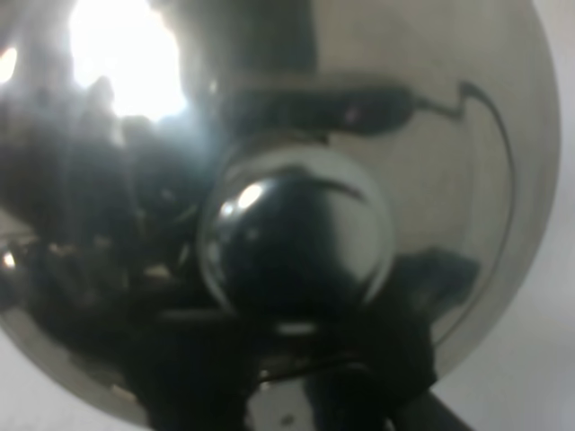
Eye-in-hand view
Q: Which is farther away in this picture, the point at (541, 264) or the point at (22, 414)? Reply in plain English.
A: Looks like the point at (541, 264).
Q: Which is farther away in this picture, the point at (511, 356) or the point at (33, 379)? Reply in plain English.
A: Looks like the point at (511, 356).
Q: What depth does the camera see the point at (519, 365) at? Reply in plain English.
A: Maybe 275 mm.
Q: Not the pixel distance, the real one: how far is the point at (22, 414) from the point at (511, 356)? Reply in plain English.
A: The distance is about 221 mm.
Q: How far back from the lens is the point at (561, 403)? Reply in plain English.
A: Approximately 288 mm.
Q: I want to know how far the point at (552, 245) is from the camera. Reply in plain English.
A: About 269 mm from the camera.
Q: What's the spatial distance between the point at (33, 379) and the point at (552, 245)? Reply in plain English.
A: 238 mm or so.
